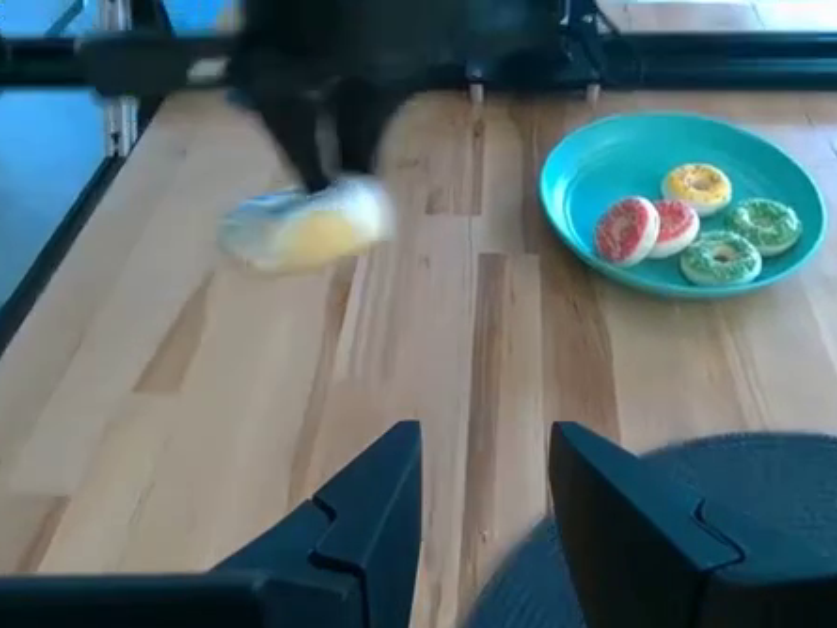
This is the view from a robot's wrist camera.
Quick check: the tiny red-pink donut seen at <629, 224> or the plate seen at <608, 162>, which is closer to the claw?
the tiny red-pink donut
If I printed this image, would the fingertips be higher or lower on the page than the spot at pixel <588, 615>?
higher
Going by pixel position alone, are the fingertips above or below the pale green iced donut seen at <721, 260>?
below
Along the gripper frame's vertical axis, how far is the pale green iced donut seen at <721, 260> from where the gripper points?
down: 0.038m
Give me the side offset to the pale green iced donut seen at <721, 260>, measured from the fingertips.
right: 0.178m
